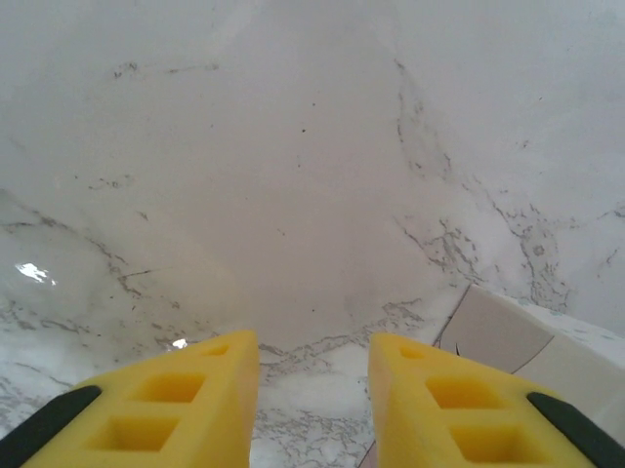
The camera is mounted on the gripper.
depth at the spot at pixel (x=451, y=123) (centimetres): 10.7
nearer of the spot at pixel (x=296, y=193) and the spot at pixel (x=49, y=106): spot at pixel (x=49, y=106)
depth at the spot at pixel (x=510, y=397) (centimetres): 6.2
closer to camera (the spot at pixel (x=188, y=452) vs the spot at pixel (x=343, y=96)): spot at pixel (x=188, y=452)
